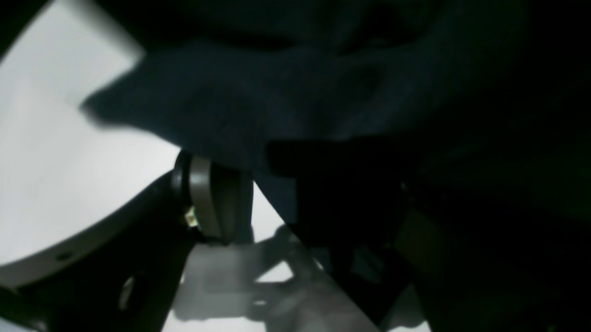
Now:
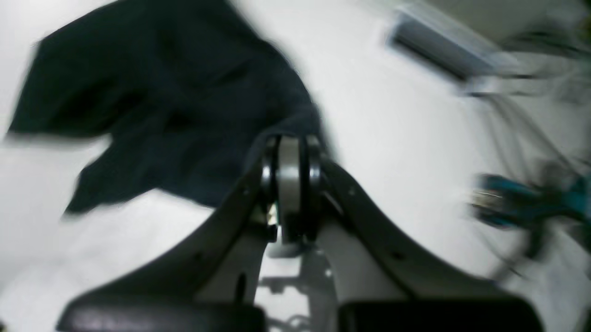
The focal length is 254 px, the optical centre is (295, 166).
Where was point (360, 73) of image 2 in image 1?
out of view
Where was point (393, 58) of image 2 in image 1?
out of view
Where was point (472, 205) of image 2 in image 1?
out of view
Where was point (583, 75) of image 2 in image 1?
out of view
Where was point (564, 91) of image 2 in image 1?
out of view
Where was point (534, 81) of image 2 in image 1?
out of view
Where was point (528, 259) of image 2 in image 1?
out of view
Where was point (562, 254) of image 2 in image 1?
out of view
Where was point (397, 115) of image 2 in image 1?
out of view
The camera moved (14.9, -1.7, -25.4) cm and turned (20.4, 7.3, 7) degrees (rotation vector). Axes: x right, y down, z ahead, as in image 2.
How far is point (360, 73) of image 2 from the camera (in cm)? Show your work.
Match in image 1: out of view, so can't triangulate
Estimated depth ~ 39.0 cm
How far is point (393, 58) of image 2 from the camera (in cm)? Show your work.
Match in image 1: out of view, so can't triangulate
Estimated depth ~ 40.7 cm
